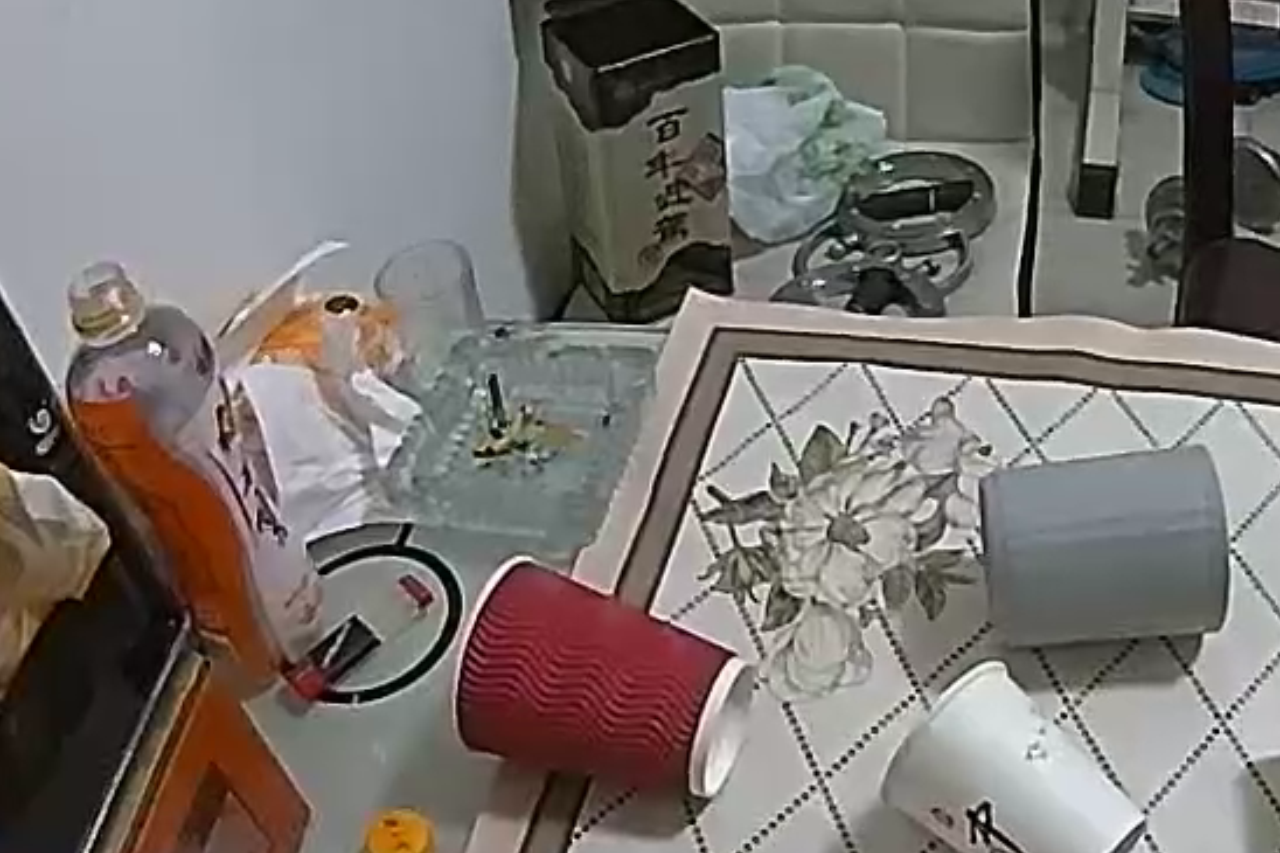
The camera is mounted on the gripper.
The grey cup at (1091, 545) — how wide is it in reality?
Around 10.6cm
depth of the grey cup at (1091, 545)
Around 60.9cm
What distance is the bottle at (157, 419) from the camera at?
Around 56.0cm
